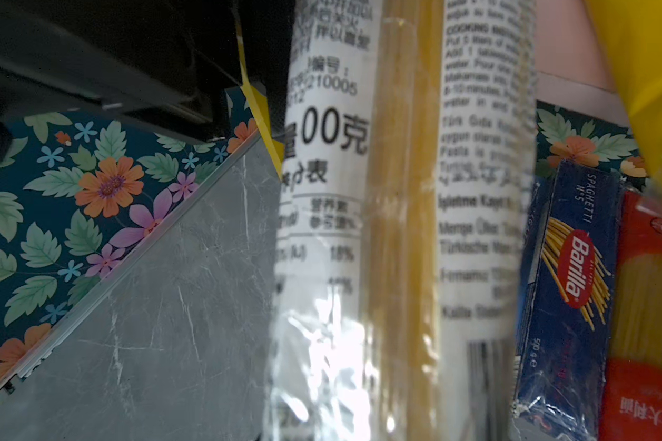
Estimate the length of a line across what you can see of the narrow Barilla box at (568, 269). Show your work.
Physical size ≈ 26.4 cm
Edges: (553, 436), (579, 165)
Size in pixels = √((579 − 553)² + (436 − 165)²) = 272 px
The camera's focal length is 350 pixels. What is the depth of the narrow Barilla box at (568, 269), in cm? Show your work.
Depth = focal length × physical size ÷ size in pixels = 350 × 26.4 ÷ 272 = 34.0 cm
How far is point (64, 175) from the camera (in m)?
0.517
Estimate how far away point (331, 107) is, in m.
0.071
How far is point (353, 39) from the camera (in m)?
0.075
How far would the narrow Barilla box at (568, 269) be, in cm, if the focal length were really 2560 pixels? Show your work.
Depth = focal length × physical size ÷ size in pixels = 2560 × 26.4 ÷ 272 = 248.5 cm
